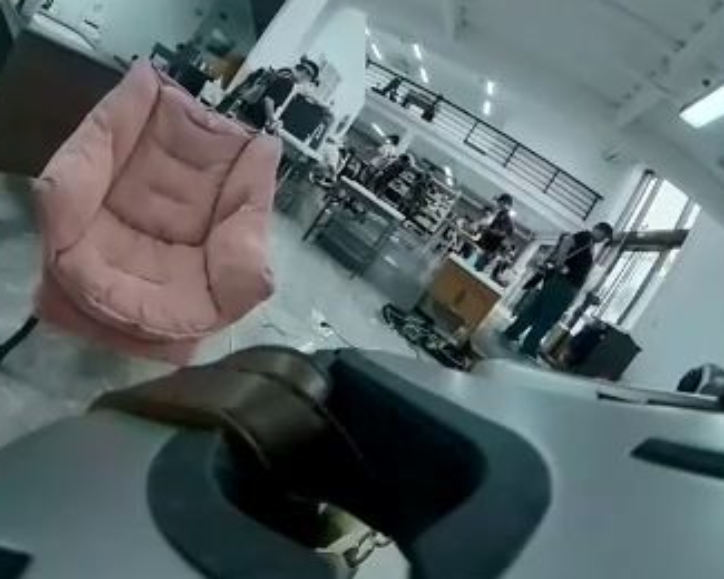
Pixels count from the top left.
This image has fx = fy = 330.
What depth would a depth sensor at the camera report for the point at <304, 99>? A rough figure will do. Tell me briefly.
Estimated at 12 feet.

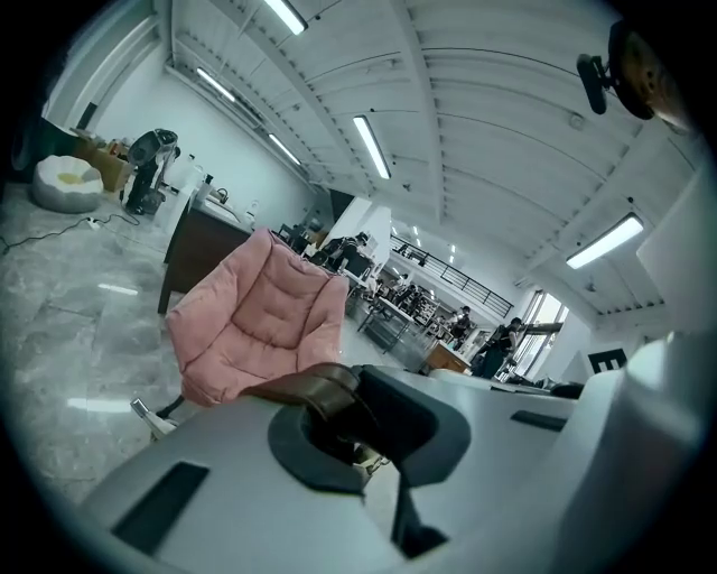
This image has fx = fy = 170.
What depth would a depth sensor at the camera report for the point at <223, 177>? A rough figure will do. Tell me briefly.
Estimated at 11 feet.

